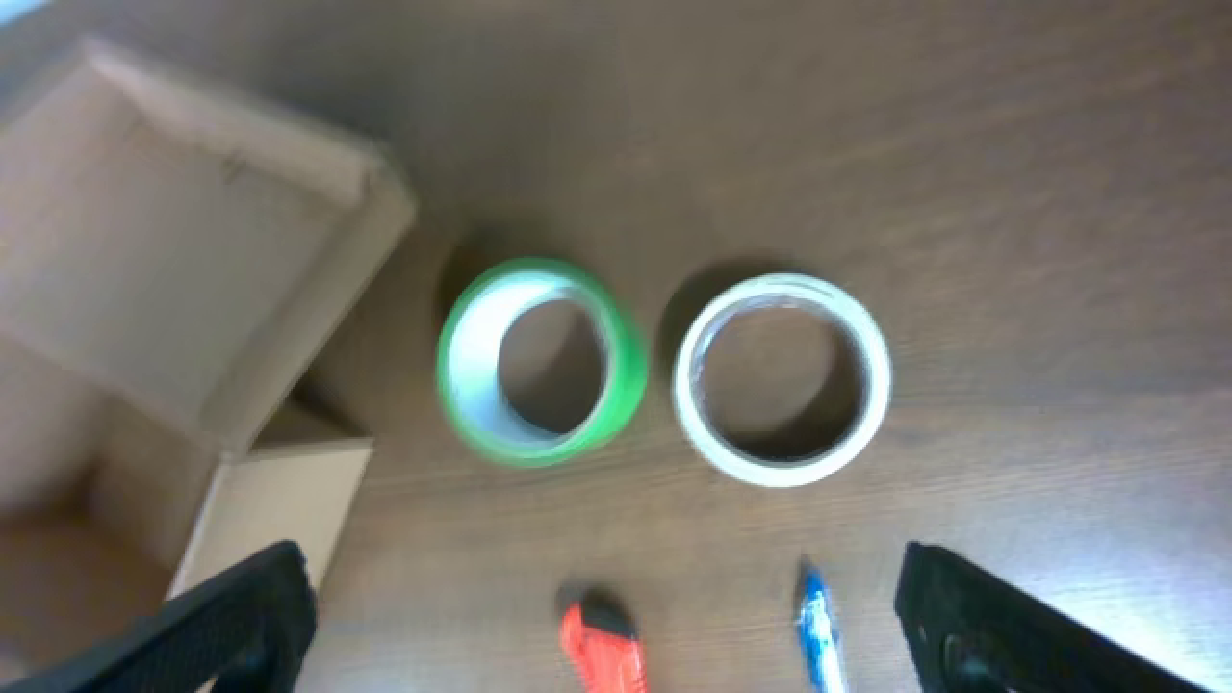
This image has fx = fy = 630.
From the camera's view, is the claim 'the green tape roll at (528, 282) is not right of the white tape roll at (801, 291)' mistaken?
no

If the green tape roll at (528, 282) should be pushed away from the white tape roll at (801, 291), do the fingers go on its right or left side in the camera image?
right

